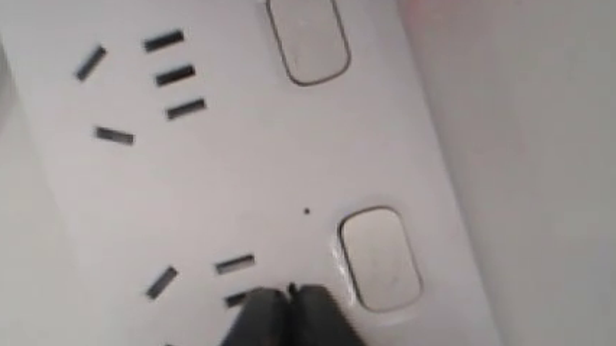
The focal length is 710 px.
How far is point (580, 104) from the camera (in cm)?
13.4
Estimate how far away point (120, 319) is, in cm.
12.4
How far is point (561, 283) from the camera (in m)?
0.139
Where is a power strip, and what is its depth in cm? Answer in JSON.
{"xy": [204, 36], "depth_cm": 11.6}
